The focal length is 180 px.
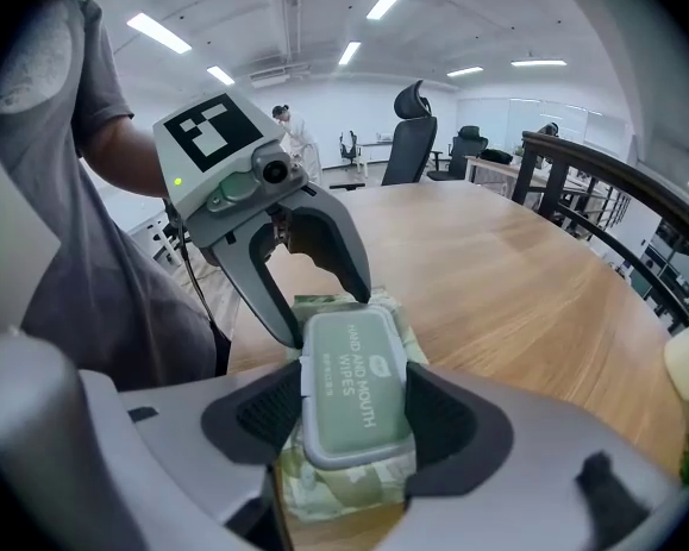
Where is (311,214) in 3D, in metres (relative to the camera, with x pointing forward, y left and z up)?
(0.144, 0.028, 0.050)

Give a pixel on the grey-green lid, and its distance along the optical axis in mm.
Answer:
(352,382), 98 mm

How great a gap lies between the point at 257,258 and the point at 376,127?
20.508ft

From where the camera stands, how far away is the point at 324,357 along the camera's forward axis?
117mm

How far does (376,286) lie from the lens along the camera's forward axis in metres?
0.245

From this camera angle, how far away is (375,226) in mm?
374

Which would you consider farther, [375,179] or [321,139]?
[321,139]

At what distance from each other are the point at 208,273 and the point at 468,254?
242.0cm

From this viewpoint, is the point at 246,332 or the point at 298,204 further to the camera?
the point at 246,332

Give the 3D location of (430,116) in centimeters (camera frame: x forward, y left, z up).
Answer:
(55.5, -34.9, 66.9)

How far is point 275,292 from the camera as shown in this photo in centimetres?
12.6

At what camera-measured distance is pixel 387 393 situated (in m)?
0.093

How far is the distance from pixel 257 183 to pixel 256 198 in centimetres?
1.1

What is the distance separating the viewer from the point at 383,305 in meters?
0.148

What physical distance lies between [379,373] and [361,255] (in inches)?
3.60

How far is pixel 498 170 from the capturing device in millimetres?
1188

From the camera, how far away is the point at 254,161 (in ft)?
0.348

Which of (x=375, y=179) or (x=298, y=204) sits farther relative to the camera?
(x=375, y=179)
